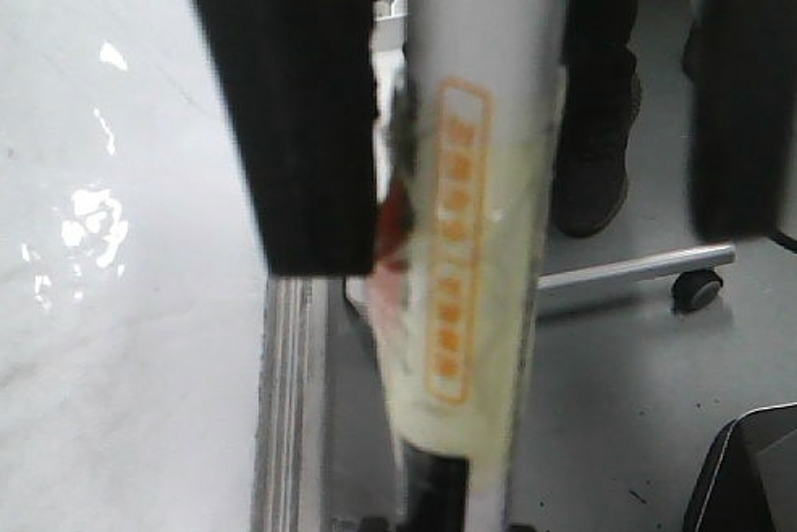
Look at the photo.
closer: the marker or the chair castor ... marker
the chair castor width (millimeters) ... 67
